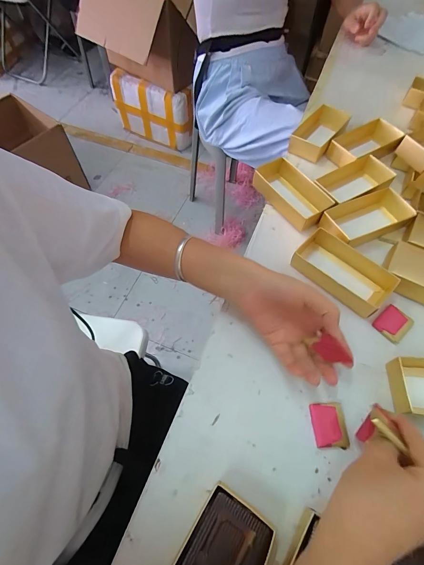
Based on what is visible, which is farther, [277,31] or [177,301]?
[177,301]

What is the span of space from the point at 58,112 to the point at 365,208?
217.3 cm

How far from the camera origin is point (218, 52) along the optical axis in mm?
800

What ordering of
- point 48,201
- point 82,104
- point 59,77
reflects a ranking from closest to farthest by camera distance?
point 48,201 → point 82,104 → point 59,77

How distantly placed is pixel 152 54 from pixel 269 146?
0.95m

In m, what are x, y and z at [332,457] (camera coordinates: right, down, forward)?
(0.118, 0.172, 0.280)

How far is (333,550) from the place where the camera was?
7.22 inches

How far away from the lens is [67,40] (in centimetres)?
189.1

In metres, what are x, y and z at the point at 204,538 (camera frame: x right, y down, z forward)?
(-0.006, 0.210, 0.233)

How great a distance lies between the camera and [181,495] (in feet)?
0.88

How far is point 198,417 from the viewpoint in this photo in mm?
297

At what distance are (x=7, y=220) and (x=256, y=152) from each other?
0.76 m

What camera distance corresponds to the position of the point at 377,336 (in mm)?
335

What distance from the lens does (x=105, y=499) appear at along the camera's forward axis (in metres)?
0.35

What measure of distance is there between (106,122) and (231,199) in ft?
3.44

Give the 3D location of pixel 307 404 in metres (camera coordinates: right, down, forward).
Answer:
(0.100, 0.129, 0.301)

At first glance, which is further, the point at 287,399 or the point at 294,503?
the point at 287,399

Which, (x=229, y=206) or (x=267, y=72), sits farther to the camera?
(x=229, y=206)

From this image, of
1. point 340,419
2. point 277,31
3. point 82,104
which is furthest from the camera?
point 82,104

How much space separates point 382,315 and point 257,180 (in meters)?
0.25

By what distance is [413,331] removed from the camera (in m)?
0.34

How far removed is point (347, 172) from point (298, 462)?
41.3cm

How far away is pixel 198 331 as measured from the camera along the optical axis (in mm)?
1088
